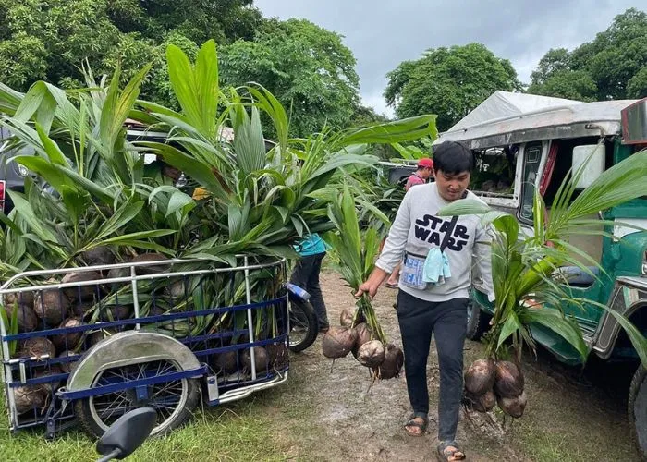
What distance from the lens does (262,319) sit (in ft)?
10.3

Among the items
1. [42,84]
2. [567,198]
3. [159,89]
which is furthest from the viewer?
[159,89]

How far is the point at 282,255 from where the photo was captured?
303 cm

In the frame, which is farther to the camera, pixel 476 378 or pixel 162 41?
pixel 162 41

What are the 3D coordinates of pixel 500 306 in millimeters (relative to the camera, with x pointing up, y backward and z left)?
(-381, -2617, -896)

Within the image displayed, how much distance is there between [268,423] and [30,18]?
38.8ft

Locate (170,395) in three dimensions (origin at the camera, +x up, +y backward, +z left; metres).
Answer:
(-0.94, -2.95, 0.87)

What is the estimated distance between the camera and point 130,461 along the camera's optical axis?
255 cm

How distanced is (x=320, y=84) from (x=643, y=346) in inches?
424

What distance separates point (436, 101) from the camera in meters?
22.5

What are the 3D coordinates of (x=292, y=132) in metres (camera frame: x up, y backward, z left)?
(2.15, -11.31, 0.68)

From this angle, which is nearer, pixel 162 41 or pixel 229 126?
pixel 229 126

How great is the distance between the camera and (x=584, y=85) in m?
26.4

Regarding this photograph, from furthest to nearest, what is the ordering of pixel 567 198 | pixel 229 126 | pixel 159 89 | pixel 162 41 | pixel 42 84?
pixel 162 41 → pixel 159 89 → pixel 229 126 → pixel 42 84 → pixel 567 198

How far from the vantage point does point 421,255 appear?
272 cm

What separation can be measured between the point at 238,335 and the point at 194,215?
2.54ft

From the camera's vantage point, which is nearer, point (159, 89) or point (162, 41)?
point (159, 89)

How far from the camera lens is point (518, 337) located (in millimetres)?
2668

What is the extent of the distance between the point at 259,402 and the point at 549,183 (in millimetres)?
2604

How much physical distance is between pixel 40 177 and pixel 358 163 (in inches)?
73.9

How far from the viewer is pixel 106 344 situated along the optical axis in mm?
2633

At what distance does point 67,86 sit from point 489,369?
37.2 ft

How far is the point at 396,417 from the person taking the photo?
3205 mm
